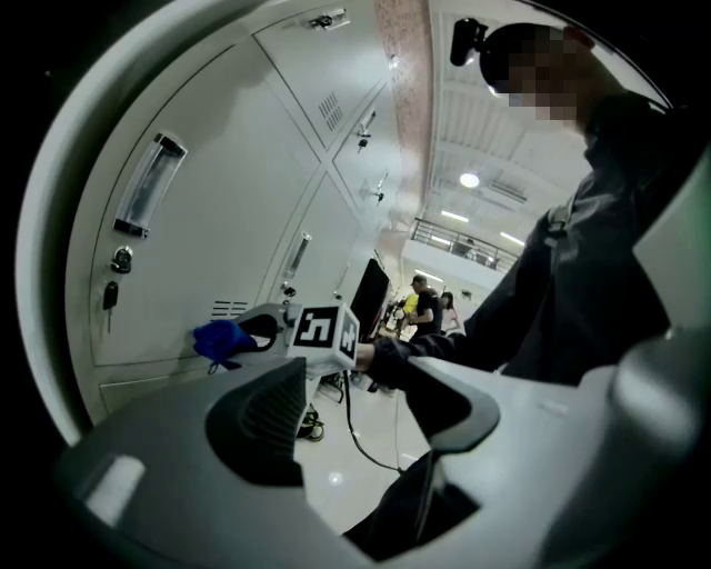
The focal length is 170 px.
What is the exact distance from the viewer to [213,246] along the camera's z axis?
0.611 ft

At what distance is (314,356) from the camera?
0.535ft

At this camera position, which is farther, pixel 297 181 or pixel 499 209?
pixel 499 209

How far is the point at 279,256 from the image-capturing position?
0.311 m

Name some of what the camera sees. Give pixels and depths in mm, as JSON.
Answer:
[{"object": "locker door", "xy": [212, 223], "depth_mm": 173}]

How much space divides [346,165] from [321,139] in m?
0.116

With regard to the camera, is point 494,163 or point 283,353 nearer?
point 283,353

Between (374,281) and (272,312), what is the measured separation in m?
1.227

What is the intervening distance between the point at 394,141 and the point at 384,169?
0.148 meters

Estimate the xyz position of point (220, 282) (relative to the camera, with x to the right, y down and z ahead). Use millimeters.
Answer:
(-209, 0, 214)

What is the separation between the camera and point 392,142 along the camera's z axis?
0.565 meters

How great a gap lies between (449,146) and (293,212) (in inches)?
186.59

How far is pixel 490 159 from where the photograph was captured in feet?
8.899

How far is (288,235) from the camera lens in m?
0.311

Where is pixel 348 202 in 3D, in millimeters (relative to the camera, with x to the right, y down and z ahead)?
(-28, -237, 466)

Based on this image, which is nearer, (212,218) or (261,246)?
(212,218)

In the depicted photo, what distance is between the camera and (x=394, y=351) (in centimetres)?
27.5

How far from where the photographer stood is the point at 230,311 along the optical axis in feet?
0.807
